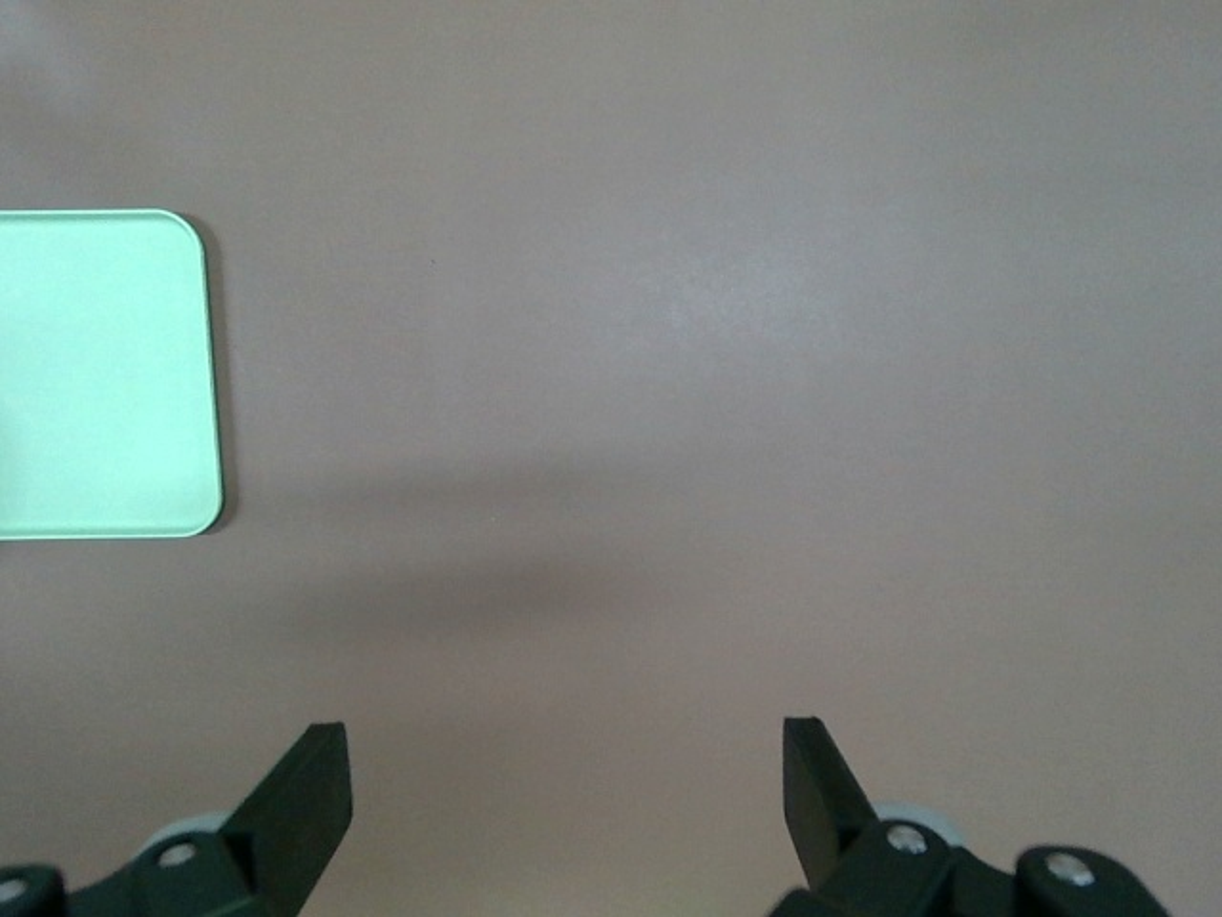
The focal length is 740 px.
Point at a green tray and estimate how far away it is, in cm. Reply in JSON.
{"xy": [107, 400], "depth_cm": 60.7}
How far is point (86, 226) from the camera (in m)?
0.589
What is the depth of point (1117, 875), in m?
0.094
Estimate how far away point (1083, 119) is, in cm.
57.9
